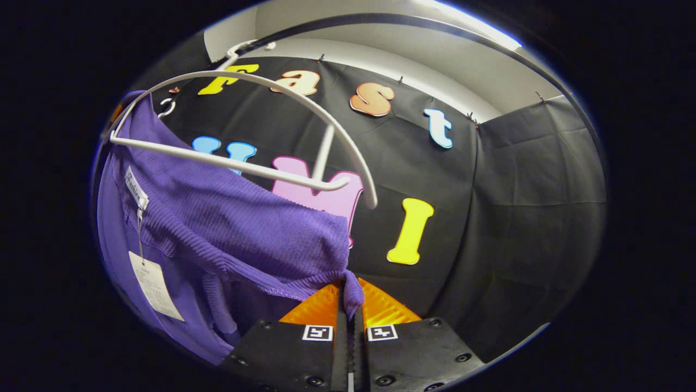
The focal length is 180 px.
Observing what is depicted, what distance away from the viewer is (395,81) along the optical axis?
2.523 ft

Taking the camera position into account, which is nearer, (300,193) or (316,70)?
(300,193)

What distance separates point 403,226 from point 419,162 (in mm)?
326

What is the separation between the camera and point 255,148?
558 millimetres

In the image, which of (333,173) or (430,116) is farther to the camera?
(430,116)

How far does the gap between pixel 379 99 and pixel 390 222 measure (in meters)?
0.66

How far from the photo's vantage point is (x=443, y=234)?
687 mm

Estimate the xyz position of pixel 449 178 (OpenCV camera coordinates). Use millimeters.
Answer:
(489, -117, 739)

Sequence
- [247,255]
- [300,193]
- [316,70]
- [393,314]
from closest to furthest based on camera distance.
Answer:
1. [393,314]
2. [247,255]
3. [300,193]
4. [316,70]

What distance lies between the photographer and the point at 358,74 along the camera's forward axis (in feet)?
2.36

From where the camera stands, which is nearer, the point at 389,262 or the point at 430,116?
the point at 389,262

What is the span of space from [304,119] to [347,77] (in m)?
0.41

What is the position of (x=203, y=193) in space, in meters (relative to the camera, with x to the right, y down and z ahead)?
(-0.116, -0.007, 0.104)

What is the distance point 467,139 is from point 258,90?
46.90 inches

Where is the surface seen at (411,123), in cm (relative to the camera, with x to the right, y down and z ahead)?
(30.1, -42.1, 73.0)

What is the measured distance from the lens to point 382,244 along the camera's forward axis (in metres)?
0.61

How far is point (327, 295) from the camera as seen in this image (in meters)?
0.10

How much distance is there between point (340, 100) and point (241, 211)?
759mm

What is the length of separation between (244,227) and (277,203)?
0.113 feet

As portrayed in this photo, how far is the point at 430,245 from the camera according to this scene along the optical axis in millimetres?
663

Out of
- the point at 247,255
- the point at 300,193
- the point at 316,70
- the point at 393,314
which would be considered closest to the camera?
the point at 393,314

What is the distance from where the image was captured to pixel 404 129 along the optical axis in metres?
0.71

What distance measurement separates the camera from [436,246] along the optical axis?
0.67 metres
